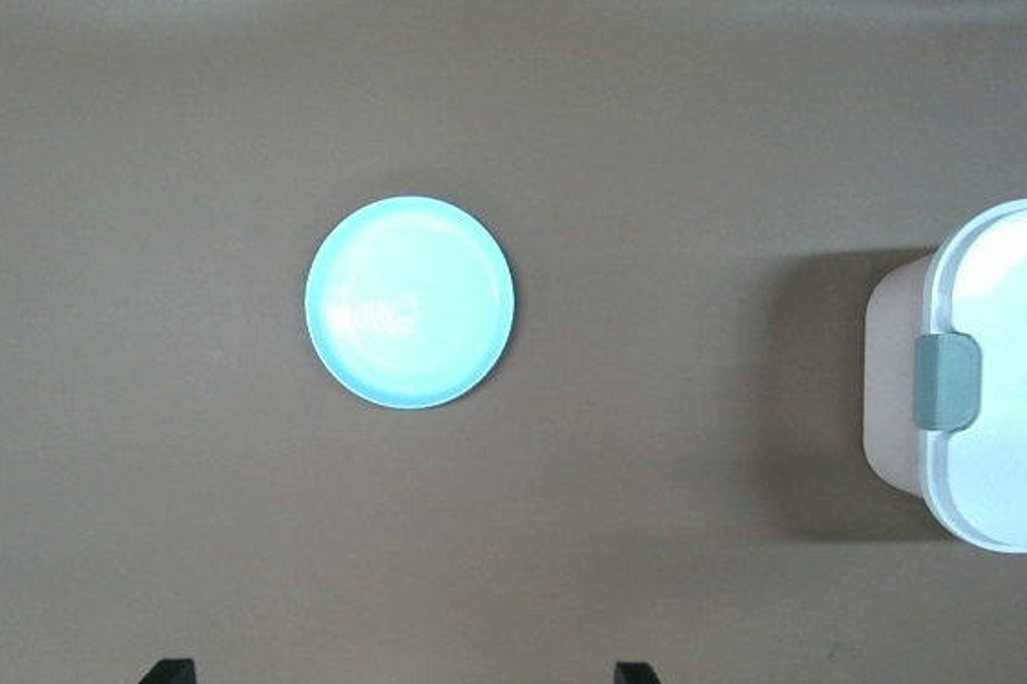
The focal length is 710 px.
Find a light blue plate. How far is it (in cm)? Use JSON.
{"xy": [409, 290], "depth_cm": 63.4}
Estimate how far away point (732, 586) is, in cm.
64.8
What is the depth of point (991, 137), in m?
0.60
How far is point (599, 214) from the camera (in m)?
0.63
